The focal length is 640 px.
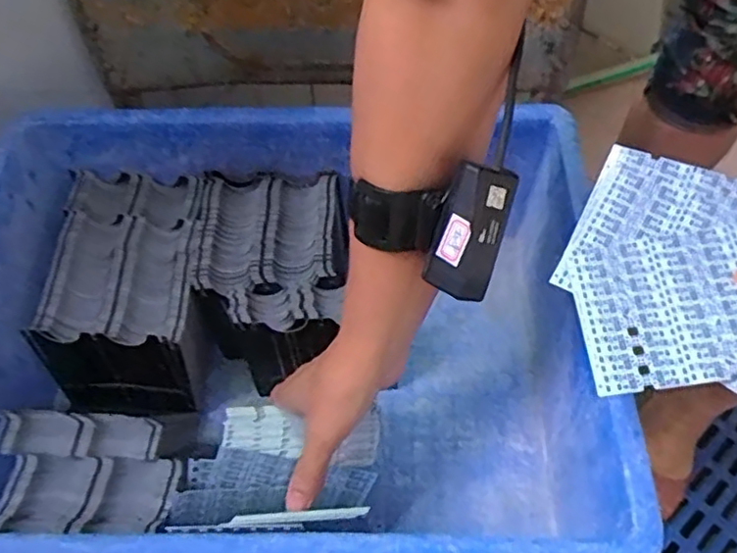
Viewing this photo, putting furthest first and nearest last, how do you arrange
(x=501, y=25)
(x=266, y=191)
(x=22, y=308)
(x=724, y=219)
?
(x=266, y=191)
(x=22, y=308)
(x=724, y=219)
(x=501, y=25)

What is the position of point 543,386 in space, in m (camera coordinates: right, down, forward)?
(0.150, 0.094, 0.543)

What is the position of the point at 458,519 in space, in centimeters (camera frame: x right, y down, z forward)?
(7.3, 19.6, 51.5)

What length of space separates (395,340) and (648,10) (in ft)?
3.362

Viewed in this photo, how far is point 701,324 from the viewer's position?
1.093ft

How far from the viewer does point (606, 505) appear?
39.0cm

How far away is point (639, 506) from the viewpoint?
0.353m

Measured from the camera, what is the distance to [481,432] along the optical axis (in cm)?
54.8

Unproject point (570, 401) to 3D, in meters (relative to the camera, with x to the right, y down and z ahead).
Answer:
(0.147, 0.091, 0.460)

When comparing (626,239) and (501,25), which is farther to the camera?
(626,239)

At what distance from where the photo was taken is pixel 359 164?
361 millimetres

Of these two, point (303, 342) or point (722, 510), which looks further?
point (722, 510)

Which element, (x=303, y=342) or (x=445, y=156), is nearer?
(x=445, y=156)

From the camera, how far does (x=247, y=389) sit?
1.936ft

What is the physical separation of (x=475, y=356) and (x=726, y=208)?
0.277 m

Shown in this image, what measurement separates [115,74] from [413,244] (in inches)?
15.46

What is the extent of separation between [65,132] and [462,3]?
1.290 ft

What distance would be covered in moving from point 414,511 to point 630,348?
261mm

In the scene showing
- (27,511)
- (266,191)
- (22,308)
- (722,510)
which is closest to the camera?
(27,511)

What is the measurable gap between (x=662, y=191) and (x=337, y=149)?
0.267 metres

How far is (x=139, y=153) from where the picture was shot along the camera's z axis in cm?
55.4

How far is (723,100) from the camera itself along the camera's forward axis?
0.627 m

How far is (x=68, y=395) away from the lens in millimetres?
551
